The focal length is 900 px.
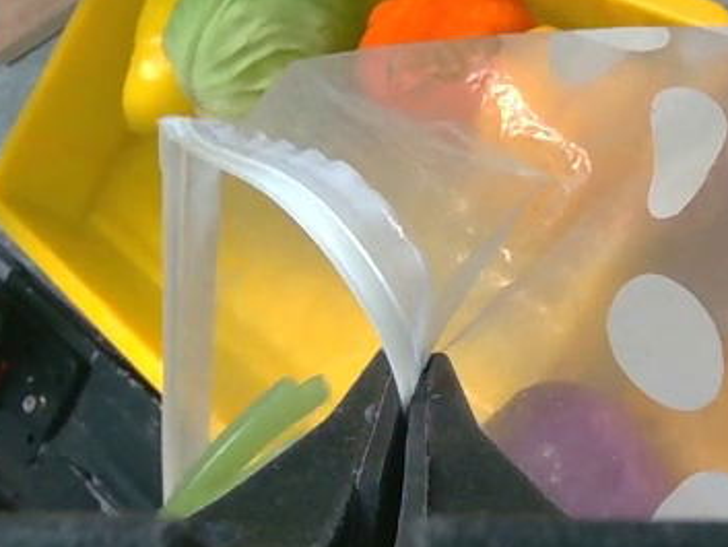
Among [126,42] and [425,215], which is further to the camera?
[126,42]

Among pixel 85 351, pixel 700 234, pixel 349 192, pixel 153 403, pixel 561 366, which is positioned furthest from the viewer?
pixel 85 351

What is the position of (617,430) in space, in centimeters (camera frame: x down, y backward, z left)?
(3.0, -16.7, -4.8)

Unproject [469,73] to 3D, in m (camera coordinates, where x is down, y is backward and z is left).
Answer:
(-0.043, -0.188, -0.023)

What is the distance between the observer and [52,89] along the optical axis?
532 millimetres

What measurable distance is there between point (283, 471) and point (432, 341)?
4.7 centimetres

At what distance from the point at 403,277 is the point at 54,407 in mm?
463

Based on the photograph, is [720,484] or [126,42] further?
[126,42]

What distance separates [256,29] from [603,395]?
285 millimetres

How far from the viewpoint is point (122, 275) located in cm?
50.7

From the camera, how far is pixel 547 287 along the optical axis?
169mm

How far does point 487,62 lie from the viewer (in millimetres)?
190

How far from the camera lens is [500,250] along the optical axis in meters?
0.17

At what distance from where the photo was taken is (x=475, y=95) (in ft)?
0.61

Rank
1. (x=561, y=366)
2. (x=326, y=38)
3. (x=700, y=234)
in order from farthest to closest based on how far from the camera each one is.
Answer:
(x=326, y=38)
(x=700, y=234)
(x=561, y=366)

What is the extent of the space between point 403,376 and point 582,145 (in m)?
0.08

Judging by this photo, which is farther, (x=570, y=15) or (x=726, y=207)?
(x=570, y=15)

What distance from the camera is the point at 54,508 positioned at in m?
0.53

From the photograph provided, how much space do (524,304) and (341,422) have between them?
0.220 ft

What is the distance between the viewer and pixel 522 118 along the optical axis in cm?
18.4

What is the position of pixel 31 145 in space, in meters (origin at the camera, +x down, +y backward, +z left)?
(-0.075, -0.540, 0.193)

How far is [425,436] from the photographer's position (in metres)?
0.10

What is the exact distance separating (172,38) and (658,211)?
0.31 metres
